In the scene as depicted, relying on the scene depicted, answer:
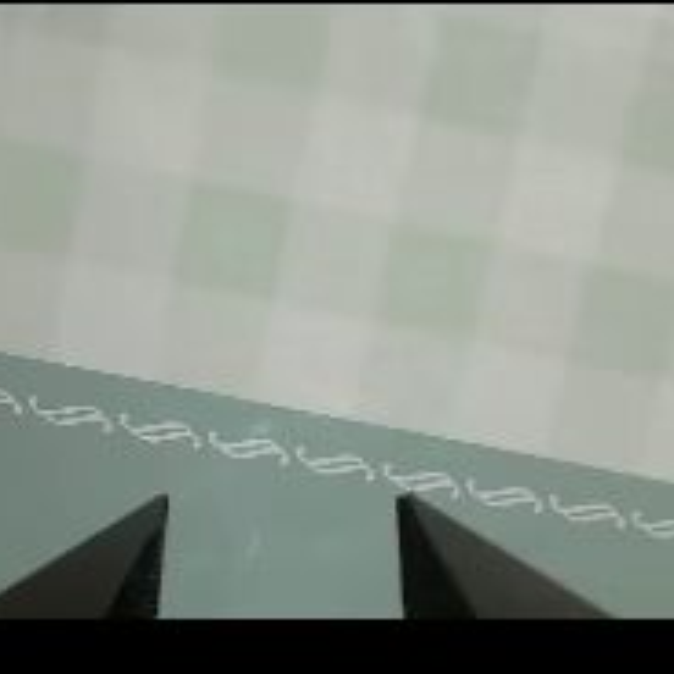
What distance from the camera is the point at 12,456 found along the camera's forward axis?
320 millimetres

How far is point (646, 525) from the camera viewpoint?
35.2cm

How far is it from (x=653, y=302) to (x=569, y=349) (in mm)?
37

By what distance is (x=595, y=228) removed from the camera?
0.337m

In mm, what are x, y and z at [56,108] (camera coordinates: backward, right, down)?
(-308, -104, -85)

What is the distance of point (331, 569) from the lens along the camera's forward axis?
34.1 centimetres

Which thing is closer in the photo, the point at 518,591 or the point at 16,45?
the point at 518,591

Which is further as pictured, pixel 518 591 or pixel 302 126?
pixel 302 126

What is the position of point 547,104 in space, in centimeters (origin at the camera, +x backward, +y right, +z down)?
(-32.8, 8.0, -8.8)

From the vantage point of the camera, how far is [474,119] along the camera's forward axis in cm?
32.6

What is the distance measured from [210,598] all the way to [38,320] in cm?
13.1

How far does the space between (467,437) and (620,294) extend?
8.2cm

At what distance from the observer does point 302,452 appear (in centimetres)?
33.3

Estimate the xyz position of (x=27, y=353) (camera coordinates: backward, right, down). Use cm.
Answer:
(-31.6, -11.9, 0.6)

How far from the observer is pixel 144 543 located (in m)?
0.163

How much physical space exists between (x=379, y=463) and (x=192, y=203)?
0.126 m

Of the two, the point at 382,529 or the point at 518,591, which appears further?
the point at 382,529

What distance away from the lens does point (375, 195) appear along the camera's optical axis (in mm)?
325

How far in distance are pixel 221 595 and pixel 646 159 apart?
23.9cm

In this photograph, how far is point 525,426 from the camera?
0.343 metres

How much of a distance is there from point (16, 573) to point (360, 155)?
21.3cm
